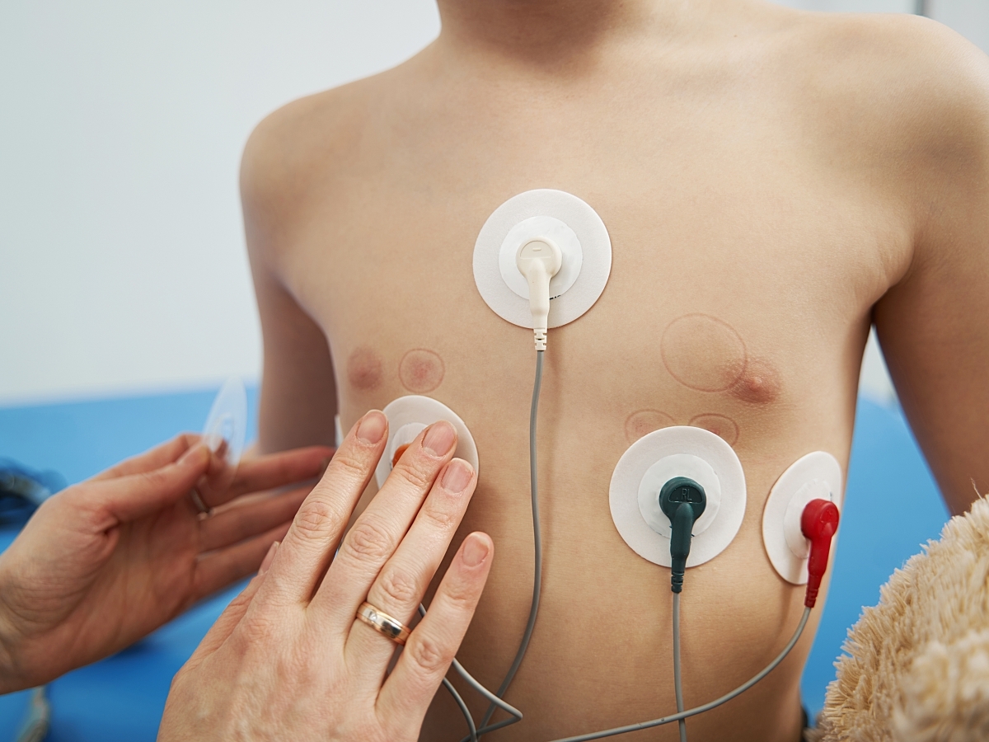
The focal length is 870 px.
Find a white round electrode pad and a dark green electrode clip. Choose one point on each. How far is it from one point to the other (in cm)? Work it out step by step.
White round electrode pad: at (661, 470), depth ≈ 31.8 cm
Dark green electrode clip: at (681, 520), depth ≈ 30.7 cm
Offset across the image ≈ 1.7 cm
Depth offset = 31.8 − 30.7 = 1.1 cm
Distance = √(offset across the image² + depth offset²) = √(1.7² + 1.1²) = 2.0 cm
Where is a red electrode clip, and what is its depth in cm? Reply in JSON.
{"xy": [819, 542], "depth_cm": 31.8}
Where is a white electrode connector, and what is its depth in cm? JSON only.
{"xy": [538, 280], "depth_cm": 31.6}
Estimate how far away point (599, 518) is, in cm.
32.5
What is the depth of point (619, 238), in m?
0.33
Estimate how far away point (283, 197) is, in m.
0.40
